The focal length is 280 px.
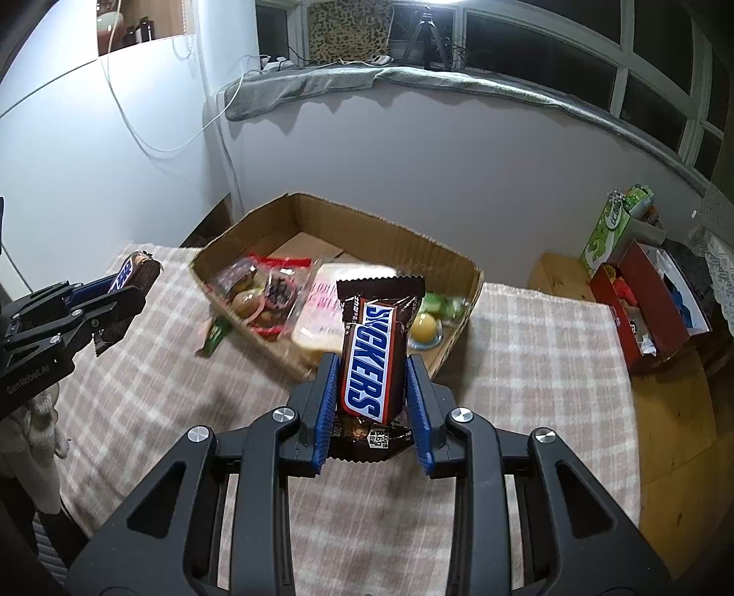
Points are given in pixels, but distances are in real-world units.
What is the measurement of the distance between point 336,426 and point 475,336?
0.667 ft

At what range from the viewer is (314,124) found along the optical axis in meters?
0.587

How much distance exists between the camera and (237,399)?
0.735ft

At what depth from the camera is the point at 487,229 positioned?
71.3 centimetres

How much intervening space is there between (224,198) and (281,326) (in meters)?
0.695

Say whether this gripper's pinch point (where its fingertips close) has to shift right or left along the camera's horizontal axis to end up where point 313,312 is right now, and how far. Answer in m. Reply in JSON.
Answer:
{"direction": "left", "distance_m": 0.047}

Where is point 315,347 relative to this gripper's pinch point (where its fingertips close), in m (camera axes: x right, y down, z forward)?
(-0.042, 0.009, 0.089)

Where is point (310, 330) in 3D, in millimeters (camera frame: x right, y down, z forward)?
(-47, 33, 228)

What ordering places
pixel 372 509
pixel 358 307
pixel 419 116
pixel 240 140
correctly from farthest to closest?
pixel 240 140, pixel 419 116, pixel 372 509, pixel 358 307

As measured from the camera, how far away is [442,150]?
1.914ft

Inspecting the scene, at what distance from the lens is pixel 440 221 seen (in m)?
0.725

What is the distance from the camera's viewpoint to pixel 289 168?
2.252 ft

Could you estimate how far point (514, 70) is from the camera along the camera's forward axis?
86.3cm

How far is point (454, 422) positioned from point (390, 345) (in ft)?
0.142

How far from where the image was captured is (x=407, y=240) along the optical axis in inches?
11.21

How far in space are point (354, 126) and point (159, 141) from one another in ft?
1.509

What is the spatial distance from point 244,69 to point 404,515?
106.0cm

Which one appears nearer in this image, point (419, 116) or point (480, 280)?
point (480, 280)

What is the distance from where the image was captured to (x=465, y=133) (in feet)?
1.780

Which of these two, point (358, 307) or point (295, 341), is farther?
point (295, 341)

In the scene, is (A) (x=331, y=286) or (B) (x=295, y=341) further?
(A) (x=331, y=286)

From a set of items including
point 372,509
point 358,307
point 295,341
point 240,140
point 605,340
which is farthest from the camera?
point 240,140

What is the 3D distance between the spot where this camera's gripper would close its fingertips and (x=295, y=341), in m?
0.112

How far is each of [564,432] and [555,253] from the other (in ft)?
2.294

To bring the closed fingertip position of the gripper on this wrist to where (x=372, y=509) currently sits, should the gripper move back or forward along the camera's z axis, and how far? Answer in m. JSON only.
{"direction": "forward", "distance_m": 0.034}

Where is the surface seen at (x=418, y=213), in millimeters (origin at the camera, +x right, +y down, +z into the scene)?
(133, -202, 722)

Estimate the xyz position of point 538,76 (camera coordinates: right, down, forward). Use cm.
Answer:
(78.8, -99.0, 84.4)
